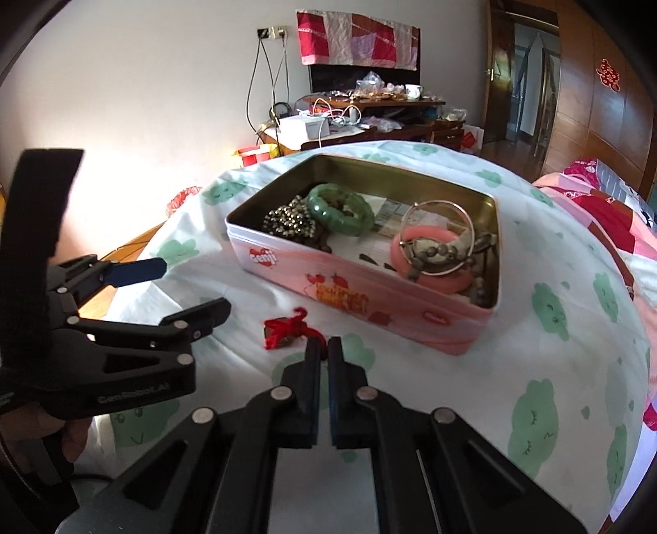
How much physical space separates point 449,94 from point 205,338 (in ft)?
8.692

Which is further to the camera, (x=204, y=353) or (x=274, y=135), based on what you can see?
(x=274, y=135)

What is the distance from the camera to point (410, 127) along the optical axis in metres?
1.288

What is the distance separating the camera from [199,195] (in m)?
0.275

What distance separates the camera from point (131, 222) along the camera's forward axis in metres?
1.199

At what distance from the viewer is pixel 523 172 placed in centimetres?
189.6

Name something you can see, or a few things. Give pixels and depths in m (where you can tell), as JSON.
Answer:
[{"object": "pink bangle", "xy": [435, 275]}, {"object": "pink Genji tin", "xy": [361, 304], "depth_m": 0.157}, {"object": "dark bead bracelet", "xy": [292, 222]}, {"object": "metal ring bracelet", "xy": [439, 238]}, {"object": "red cord", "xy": [288, 329]}, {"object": "green bangle", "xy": [341, 210]}]

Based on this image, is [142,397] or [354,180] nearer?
[142,397]

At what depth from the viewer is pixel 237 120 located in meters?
1.166

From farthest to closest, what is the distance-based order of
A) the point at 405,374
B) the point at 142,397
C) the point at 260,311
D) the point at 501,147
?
the point at 501,147 > the point at 260,311 > the point at 405,374 > the point at 142,397

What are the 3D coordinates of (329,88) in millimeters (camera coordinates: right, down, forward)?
(50, -1125, 1170)

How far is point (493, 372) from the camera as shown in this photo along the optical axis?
130 millimetres

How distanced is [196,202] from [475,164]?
0.422 meters

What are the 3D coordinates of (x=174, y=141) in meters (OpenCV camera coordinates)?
(-0.810, -0.762, 1.062)

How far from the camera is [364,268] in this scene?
0.136m

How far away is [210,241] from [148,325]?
0.434 ft

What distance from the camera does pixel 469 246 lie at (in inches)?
7.09

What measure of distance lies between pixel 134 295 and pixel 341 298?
182mm
